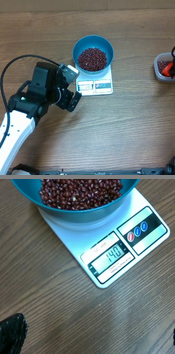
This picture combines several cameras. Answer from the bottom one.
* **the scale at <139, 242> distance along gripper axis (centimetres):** 17
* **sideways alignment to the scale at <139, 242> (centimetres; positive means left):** -6
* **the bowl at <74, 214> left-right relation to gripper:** left
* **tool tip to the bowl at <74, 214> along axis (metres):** 0.11
